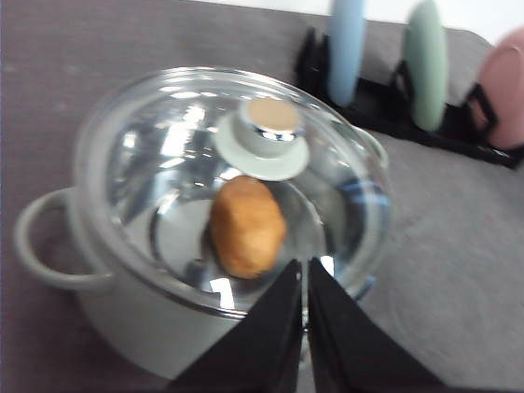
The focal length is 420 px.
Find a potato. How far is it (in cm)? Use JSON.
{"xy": [247, 225], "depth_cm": 34.0}
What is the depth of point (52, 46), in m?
0.557
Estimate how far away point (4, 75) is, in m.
0.495
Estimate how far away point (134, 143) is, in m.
0.346
